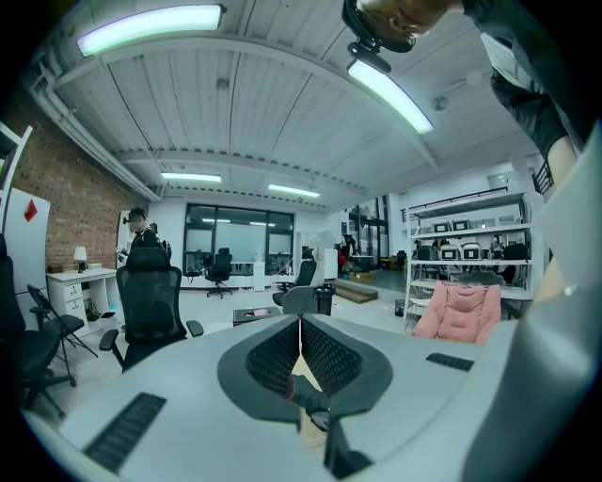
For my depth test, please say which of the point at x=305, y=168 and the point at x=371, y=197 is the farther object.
The point at x=371, y=197.

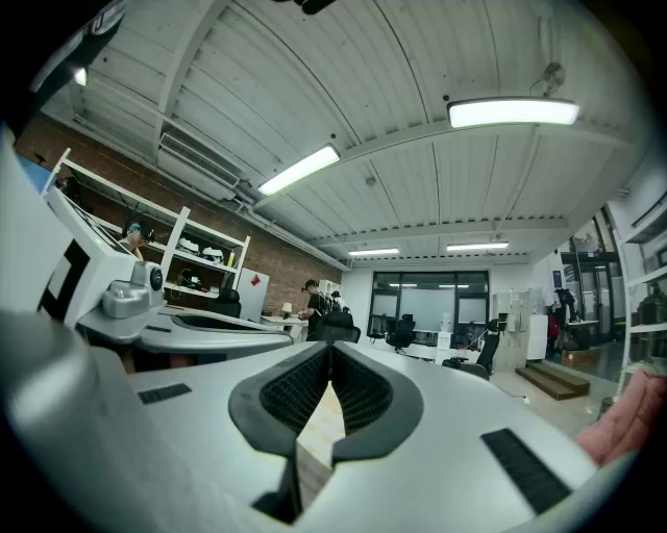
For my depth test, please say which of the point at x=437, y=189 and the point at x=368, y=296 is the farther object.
The point at x=368, y=296.

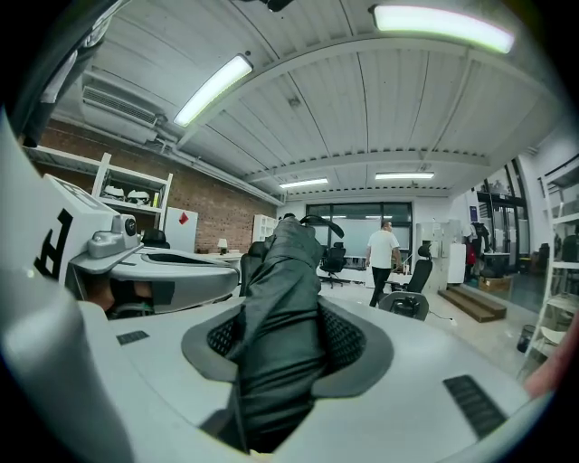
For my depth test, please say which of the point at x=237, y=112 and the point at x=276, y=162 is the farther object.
The point at x=276, y=162.

